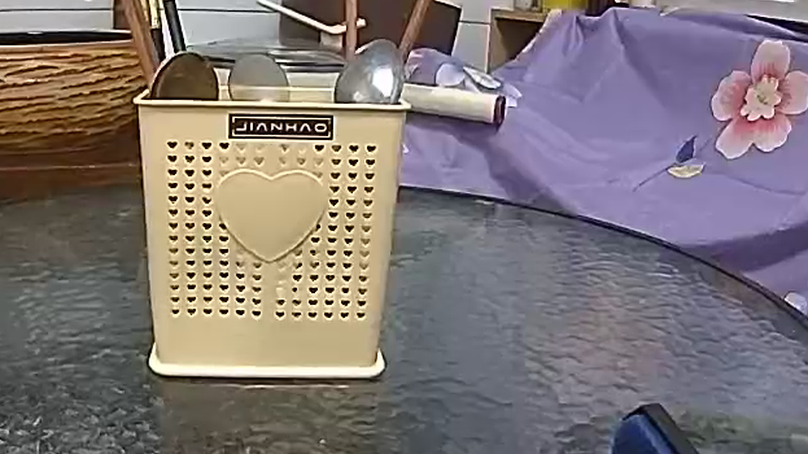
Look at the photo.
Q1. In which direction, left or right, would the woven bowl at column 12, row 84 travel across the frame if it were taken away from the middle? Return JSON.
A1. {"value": "left"}

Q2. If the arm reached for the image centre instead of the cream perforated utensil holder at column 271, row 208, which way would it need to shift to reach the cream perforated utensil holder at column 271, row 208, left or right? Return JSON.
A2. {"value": "left"}

